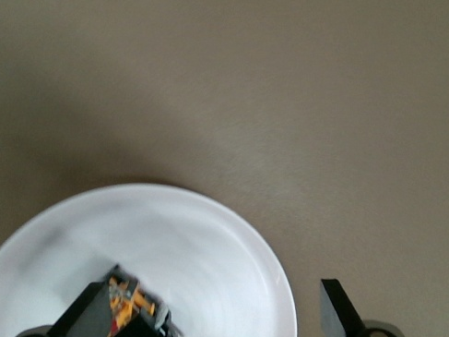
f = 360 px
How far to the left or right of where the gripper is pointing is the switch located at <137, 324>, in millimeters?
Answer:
Left: 41 millimeters.
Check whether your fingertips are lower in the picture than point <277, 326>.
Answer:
No.
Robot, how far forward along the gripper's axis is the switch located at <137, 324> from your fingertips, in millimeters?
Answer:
17 millimeters.
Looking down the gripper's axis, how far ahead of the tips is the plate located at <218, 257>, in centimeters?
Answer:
5.1 centimeters.
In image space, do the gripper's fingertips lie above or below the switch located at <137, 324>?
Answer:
Above.
